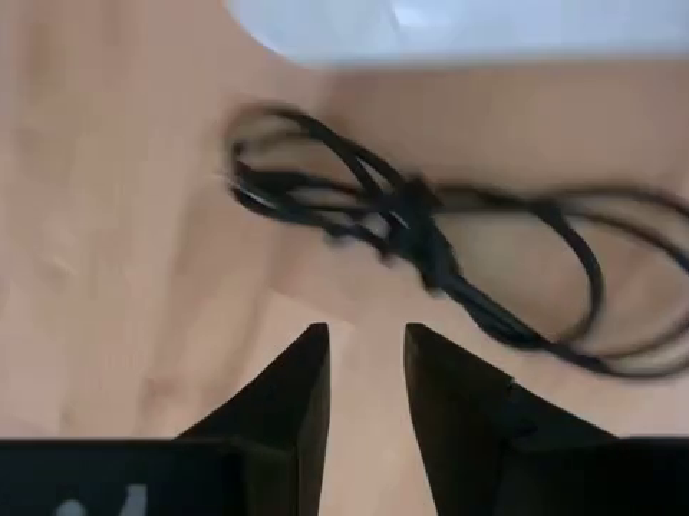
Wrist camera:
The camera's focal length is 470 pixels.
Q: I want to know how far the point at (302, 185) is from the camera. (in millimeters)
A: 196 mm.
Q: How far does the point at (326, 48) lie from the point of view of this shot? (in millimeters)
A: 181 mm.
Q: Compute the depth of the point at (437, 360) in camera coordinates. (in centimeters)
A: 8.3 cm.
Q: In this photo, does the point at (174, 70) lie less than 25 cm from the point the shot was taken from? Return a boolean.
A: True
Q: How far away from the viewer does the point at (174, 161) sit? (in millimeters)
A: 206 mm.
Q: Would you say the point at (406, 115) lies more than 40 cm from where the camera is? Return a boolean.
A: False
